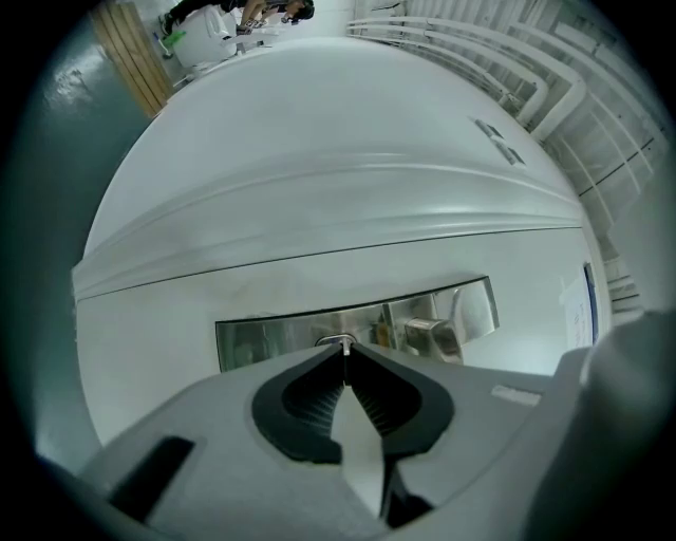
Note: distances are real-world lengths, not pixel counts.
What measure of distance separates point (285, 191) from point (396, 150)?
157 mm

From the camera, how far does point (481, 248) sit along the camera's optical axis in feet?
0.556

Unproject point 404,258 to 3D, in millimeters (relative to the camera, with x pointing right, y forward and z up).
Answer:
(65, 158, 11)

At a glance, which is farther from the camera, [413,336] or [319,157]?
[319,157]

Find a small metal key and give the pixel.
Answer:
(341,341)

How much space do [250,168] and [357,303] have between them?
19.9cm

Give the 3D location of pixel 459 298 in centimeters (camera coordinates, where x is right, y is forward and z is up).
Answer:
(12.6, 14.5, -3.2)

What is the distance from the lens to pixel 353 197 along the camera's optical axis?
0.517 ft

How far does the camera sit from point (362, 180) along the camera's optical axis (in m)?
0.159

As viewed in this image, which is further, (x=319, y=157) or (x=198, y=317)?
(x=319, y=157)

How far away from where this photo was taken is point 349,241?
0.513 feet

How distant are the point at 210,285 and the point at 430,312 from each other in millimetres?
225

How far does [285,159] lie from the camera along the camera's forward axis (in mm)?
167

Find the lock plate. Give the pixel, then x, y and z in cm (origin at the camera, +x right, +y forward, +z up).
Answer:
(275, 335), at (-5.9, 13.0, -6.0)

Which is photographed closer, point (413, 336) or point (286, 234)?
point (413, 336)

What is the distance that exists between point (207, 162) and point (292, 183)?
169 mm

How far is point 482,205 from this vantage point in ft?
0.570

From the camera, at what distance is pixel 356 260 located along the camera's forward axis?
0.154 m

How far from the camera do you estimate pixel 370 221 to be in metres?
0.160
